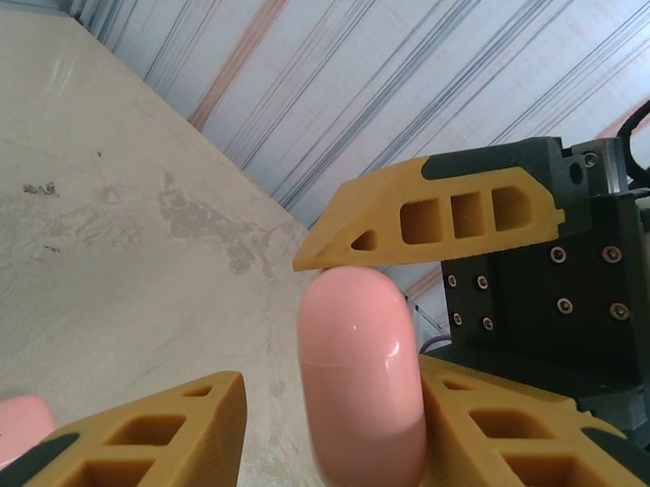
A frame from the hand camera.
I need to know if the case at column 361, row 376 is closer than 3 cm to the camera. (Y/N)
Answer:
N
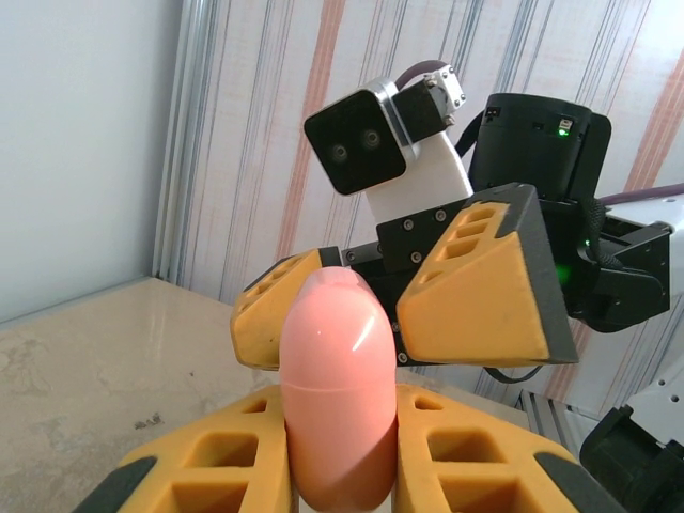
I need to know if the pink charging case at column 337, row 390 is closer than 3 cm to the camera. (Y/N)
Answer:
N
